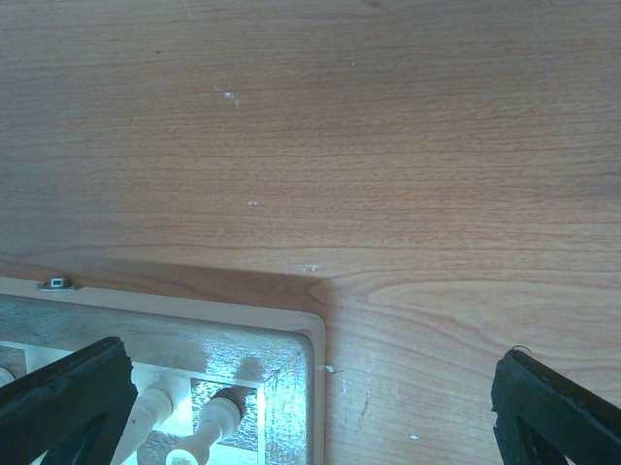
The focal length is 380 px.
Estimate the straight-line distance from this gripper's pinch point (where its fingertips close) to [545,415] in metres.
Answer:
0.05

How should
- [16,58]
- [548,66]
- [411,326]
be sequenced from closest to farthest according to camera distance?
[548,66] < [411,326] < [16,58]

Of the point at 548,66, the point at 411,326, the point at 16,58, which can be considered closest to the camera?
the point at 548,66

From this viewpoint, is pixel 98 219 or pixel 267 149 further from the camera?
pixel 98 219

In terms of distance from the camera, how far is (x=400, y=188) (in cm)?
15.3

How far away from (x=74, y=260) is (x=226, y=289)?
8.8 centimetres

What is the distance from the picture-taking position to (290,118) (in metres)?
0.16

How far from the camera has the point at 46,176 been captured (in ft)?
0.64

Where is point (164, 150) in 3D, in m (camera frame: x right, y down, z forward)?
(-0.068, -0.038, 0.176)

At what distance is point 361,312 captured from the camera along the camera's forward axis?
0.17 m

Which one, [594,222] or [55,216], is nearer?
[594,222]

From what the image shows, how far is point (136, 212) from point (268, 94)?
87mm

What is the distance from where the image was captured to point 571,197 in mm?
138

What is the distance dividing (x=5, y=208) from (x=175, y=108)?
4.69 inches

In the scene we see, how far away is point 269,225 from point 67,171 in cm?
11.1

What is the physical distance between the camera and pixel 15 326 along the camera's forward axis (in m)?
0.18

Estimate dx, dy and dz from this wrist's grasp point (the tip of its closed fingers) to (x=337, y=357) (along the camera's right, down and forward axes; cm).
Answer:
(1.1, 2.3, 7.6)

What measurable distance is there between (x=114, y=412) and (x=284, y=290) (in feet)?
0.30

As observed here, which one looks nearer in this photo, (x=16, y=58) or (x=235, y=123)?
(x=235, y=123)

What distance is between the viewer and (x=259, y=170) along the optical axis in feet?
0.54

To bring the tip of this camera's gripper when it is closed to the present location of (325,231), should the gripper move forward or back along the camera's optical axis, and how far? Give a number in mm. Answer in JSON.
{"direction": "forward", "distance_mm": 68}

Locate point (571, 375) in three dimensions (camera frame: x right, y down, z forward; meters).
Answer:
(0.103, 0.057, 0.148)

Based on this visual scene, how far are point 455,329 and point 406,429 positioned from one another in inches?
2.07

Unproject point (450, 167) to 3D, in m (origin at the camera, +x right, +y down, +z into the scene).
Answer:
(0.054, -0.025, 0.147)

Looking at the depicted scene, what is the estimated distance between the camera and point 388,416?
0.558 ft

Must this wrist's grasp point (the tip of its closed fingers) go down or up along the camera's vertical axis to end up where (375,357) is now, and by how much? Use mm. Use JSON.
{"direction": "down", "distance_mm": 22}

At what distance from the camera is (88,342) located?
0.17 metres
